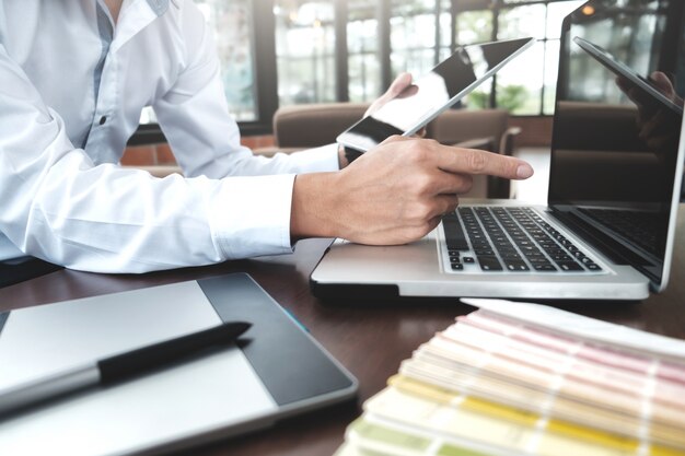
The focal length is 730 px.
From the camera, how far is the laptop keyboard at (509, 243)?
Its depth is about 57.6 cm.
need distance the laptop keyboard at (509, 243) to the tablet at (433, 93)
I'd say 22.9 cm.
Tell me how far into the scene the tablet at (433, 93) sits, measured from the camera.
Roughly 74.6 cm from the viewpoint.
